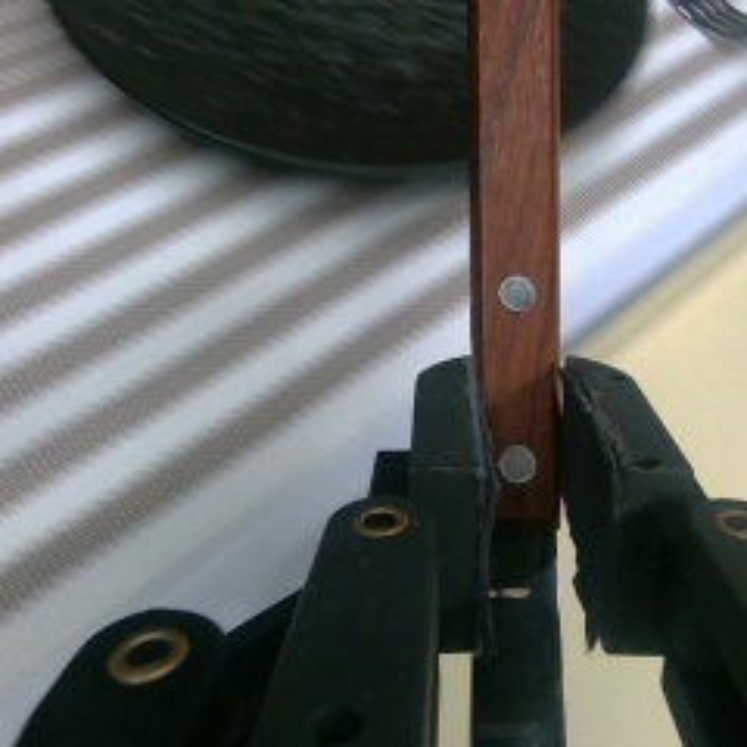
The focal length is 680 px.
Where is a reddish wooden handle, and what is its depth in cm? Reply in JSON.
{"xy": [521, 409], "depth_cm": 9.5}
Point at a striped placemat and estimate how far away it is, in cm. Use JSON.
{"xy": [129, 322], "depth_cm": 18.7}
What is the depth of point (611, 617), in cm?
7.5
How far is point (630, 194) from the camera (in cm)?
23.6
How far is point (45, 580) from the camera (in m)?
0.158
